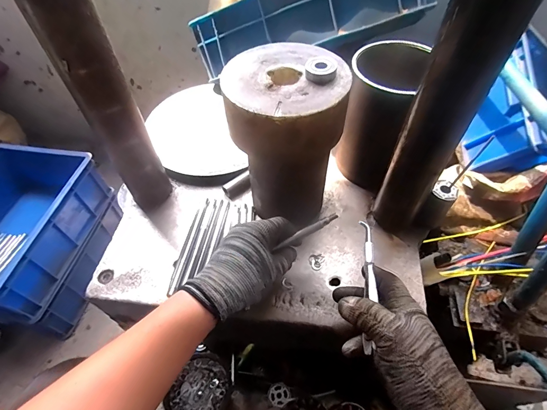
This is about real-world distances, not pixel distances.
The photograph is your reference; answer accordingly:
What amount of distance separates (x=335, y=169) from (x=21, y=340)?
916mm

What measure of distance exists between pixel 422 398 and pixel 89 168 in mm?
852

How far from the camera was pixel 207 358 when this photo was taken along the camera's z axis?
67.4cm

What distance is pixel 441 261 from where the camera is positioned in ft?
1.76

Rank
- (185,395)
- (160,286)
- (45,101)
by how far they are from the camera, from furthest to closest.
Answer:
(45,101), (185,395), (160,286)

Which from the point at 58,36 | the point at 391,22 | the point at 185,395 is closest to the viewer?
the point at 58,36

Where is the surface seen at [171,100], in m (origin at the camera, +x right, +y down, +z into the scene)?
(-0.210, -0.216, 0.667)

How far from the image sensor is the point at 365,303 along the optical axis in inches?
11.51

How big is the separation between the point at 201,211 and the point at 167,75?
0.70m

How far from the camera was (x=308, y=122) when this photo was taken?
33.1 centimetres

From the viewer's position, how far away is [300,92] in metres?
0.35

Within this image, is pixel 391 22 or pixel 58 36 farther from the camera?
pixel 391 22

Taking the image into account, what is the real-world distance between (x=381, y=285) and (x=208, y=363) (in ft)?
1.55

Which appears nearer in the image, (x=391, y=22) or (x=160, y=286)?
(x=160, y=286)

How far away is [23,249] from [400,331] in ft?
2.44

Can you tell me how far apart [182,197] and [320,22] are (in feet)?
1.28

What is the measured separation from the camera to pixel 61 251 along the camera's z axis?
775mm

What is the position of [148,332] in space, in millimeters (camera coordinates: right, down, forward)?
(-120, 123, 312)

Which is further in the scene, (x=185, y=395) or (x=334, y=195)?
(x=185, y=395)

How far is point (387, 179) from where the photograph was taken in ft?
1.47

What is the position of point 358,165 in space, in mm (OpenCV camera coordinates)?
(139, -66, 530)

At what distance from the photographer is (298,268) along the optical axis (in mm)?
457

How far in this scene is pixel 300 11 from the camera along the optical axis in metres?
0.57
